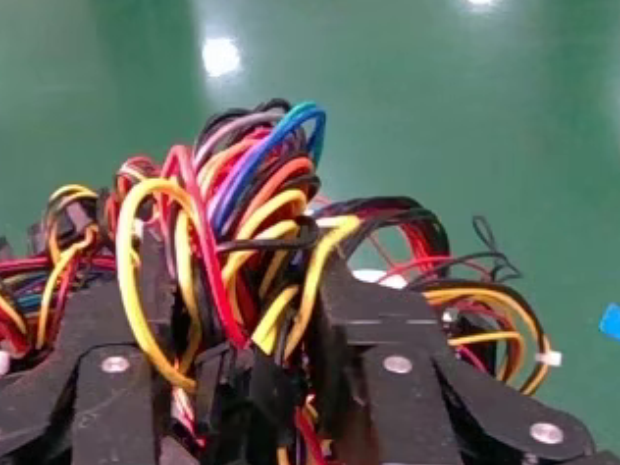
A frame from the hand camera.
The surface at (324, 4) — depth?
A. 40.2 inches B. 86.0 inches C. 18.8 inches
B. 86.0 inches

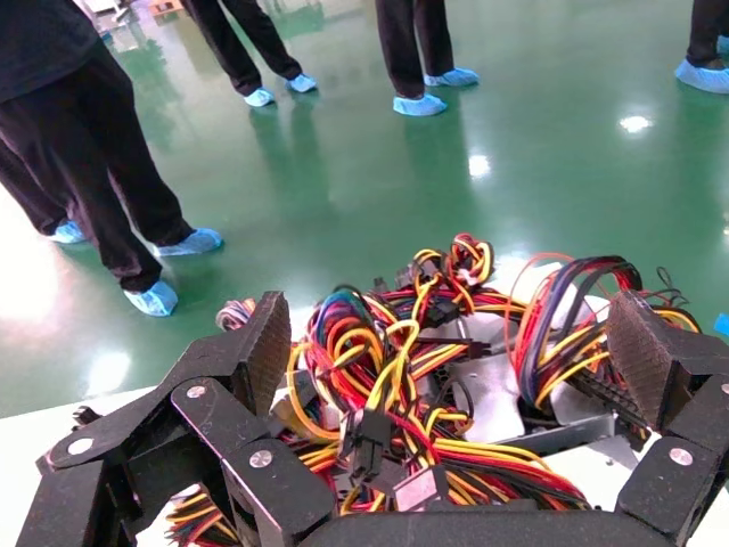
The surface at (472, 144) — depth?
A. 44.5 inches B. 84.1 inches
B. 84.1 inches

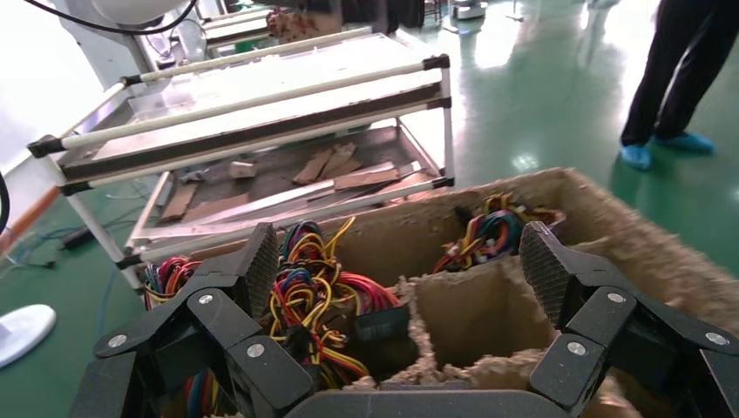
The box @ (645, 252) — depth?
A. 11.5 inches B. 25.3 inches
A. 11.5 inches

